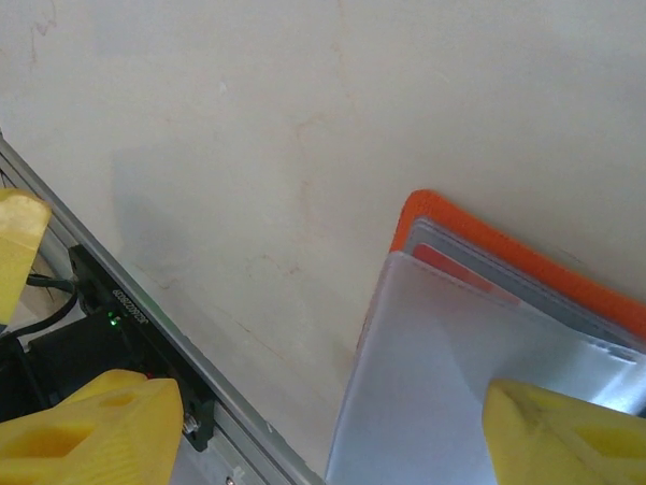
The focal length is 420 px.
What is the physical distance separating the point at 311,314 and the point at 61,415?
0.101m

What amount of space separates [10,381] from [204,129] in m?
0.200

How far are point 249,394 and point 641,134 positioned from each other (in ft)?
0.688

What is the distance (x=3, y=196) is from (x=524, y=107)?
0.566 feet

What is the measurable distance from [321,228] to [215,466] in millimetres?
250

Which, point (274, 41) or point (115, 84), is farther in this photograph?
point (115, 84)

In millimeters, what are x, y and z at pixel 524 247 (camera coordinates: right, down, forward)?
(46, 1, 96)

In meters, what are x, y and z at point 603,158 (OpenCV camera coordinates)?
(0.055, -0.016, 0.082)

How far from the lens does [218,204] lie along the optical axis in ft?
0.608

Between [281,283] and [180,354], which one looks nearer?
[281,283]

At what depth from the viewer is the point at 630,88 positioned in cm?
7.5

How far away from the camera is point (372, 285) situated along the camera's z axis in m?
0.137

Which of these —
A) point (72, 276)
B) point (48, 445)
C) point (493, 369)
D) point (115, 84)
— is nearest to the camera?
point (48, 445)

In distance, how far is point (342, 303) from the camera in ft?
0.495

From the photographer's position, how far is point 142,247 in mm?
267

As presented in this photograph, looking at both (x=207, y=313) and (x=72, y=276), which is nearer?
(x=207, y=313)

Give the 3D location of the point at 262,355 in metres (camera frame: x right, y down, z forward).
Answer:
(-0.029, 0.055, 0.205)

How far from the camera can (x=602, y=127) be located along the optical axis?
0.263 feet

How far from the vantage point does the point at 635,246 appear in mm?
83

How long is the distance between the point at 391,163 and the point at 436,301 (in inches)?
1.58

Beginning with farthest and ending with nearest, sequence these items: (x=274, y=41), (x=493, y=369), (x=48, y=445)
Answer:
(x=274, y=41), (x=493, y=369), (x=48, y=445)

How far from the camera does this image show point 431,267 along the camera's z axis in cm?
10.0

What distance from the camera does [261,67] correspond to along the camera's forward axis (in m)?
0.138
